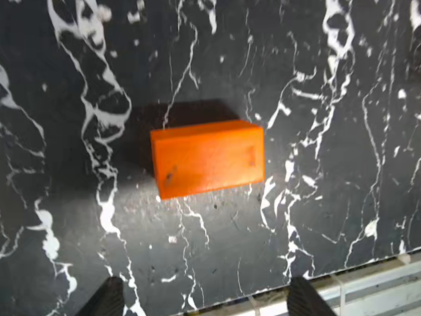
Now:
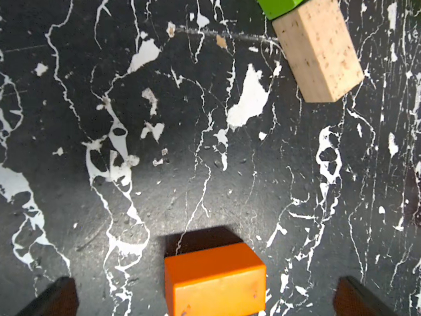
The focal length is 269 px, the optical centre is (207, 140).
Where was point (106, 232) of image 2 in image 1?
[81, 98]
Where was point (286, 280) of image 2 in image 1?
[292, 168]
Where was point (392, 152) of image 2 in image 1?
[415, 24]
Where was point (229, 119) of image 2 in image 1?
out of view
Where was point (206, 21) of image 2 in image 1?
out of view
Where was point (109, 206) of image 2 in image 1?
[81, 67]
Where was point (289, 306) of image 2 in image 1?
[296, 198]
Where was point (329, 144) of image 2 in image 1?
[338, 9]
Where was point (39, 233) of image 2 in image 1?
[4, 94]
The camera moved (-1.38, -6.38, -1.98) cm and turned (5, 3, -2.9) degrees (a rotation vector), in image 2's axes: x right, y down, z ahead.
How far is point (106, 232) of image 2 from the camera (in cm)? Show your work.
Same point in image 1: (81, 98)
Lens distortion: small, but non-square pixels can throw off triangulation
Estimated depth ≈ 16.1 cm
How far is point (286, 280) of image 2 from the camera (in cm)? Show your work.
Same point in image 1: (292, 168)
Lens distortion: small, but non-square pixels can throw off triangulation
Estimated depth ≈ 20.8 cm
